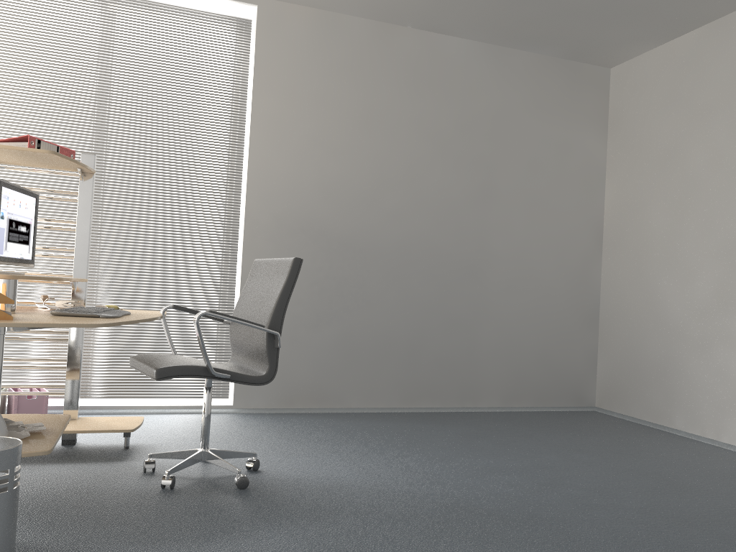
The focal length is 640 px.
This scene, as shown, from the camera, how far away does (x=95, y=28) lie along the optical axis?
4.31 metres

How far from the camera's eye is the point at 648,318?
500cm

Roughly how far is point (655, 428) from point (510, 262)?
167 cm

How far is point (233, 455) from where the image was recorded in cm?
307

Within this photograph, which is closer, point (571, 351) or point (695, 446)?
point (695, 446)

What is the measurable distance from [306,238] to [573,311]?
2.41 m

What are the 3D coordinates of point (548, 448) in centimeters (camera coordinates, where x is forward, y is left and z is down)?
(394, -111, 107)

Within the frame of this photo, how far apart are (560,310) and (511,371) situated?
69 centimetres

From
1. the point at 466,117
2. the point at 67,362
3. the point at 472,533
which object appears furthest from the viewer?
the point at 466,117

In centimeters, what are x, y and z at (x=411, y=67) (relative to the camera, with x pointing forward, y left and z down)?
(498, -34, -163)

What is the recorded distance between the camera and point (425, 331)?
16.4ft

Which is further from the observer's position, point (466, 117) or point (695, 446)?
point (466, 117)

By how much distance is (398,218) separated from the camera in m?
4.94

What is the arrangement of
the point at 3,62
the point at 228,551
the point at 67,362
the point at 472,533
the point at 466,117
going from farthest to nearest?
the point at 466,117 → the point at 3,62 → the point at 67,362 → the point at 472,533 → the point at 228,551

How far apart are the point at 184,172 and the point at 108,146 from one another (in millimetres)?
520

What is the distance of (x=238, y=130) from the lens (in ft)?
15.1

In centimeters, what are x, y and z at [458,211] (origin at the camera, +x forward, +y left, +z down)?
(511, -73, -52)

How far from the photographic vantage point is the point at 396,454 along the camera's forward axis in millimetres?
3587

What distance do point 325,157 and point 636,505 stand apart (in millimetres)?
3087

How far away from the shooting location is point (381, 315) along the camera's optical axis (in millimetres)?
4885

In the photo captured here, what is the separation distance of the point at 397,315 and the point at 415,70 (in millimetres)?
1930

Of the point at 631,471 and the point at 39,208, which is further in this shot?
the point at 39,208

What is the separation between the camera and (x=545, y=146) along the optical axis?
538 cm
